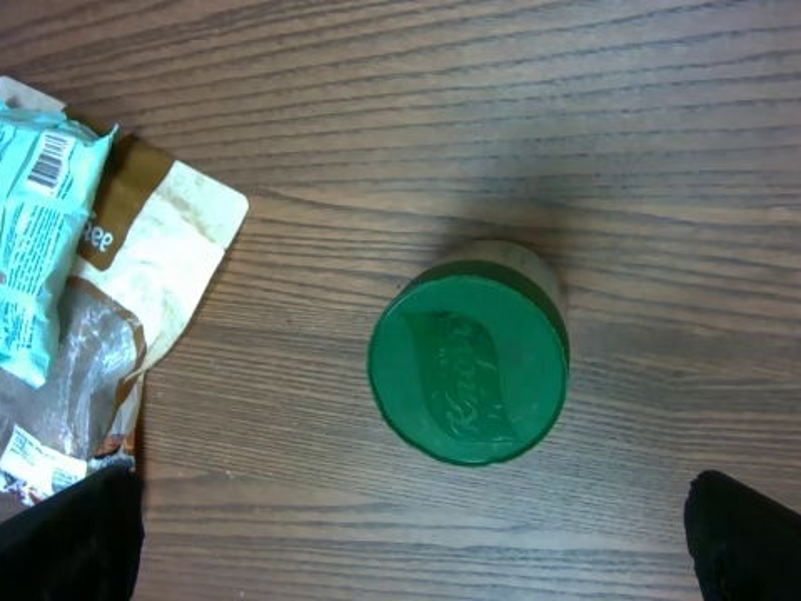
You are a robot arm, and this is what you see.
Question: Find: distance between gripper tips and the green-lidded jar @ <471, 339>. (in inches) Number only.
Answer: 3.1

